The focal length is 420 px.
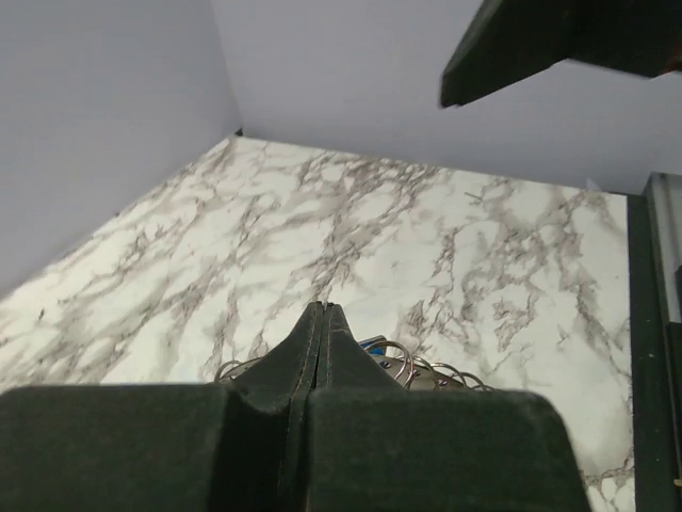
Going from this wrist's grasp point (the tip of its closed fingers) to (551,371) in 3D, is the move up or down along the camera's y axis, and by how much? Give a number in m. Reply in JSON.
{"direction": "down", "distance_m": 0.086}

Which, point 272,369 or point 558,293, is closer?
point 272,369

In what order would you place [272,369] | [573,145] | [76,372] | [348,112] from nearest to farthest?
[272,369] → [76,372] → [573,145] → [348,112]

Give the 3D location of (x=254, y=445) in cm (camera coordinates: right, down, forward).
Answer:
(-1.0, 2.1, 4.7)

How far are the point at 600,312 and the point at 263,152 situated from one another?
23.60 inches

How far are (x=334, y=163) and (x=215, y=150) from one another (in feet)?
0.801

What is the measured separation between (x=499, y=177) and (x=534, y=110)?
10.8 centimetres

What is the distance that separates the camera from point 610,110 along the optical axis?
578 millimetres

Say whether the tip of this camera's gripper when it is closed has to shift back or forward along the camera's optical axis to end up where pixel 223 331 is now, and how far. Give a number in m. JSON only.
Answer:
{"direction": "forward", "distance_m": 0.312}

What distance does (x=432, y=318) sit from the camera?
0.451 m

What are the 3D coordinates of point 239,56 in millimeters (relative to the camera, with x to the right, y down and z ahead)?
(-197, -385, 779)

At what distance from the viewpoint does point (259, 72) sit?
78.3 cm

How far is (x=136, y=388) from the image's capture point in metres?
0.034

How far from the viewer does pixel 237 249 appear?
56.7 centimetres

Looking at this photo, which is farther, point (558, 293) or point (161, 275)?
point (161, 275)

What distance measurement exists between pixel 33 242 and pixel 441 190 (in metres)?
0.580

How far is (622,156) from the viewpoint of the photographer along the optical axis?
60.9cm

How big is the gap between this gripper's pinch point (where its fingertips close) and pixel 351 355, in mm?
54

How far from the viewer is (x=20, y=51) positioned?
1.626 feet

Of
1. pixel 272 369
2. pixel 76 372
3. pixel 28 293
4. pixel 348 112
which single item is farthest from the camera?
pixel 348 112

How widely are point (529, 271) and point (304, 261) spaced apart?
0.274m

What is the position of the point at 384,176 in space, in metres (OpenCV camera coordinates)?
(0.065, -0.137, 0.678)

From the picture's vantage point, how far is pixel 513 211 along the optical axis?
0.581 m

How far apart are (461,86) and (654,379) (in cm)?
37.7

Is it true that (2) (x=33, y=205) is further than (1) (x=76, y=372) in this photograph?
Yes

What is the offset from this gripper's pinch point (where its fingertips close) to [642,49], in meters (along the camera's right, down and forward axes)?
(0.121, -0.100, 0.009)

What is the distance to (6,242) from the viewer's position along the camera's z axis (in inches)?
20.85
